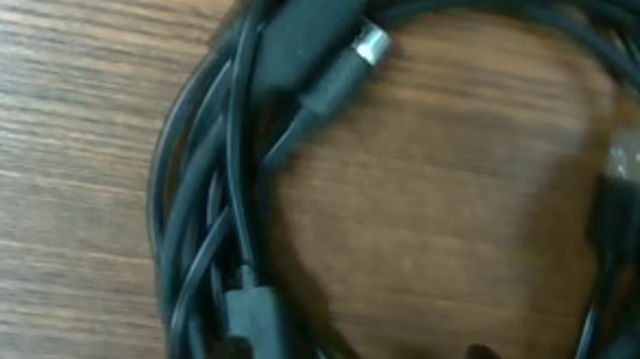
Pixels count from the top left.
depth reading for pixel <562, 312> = 6.8 inches
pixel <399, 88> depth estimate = 6.4 inches
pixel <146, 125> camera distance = 6.2 inches
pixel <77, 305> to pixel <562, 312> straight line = 4.5 inches
